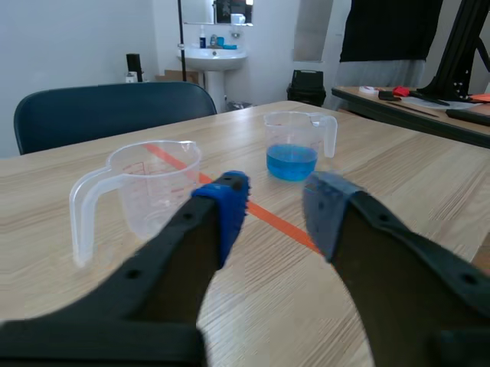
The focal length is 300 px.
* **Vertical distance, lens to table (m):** 0.21
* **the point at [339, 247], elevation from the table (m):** 0.13
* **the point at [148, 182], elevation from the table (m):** 0.08
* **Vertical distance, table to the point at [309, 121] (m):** 0.08
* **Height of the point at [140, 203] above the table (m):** 0.06
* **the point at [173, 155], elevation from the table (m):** 0.07
